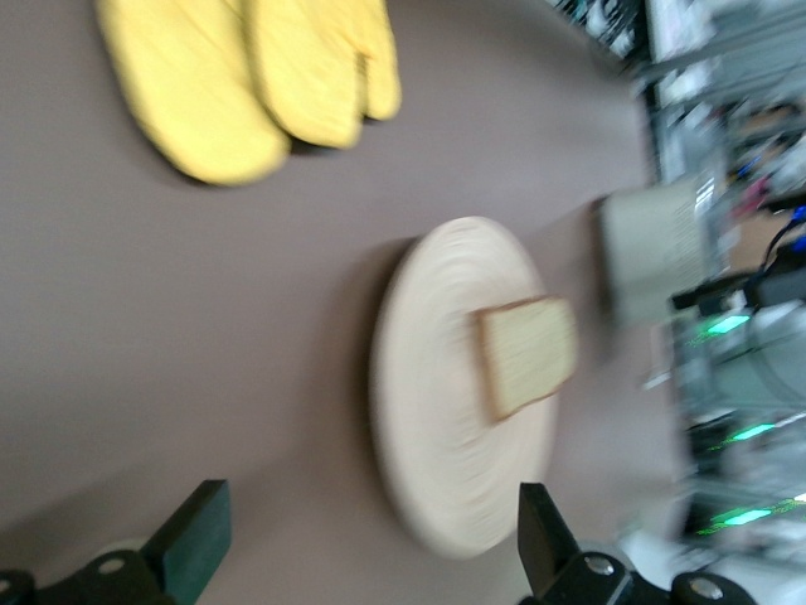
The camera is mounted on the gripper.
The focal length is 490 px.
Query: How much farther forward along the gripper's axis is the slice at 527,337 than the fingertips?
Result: Approx. 33.1cm.
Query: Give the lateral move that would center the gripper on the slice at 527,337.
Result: Right 13.1cm.
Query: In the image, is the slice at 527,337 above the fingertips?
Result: Yes.
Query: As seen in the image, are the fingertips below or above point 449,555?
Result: Above.
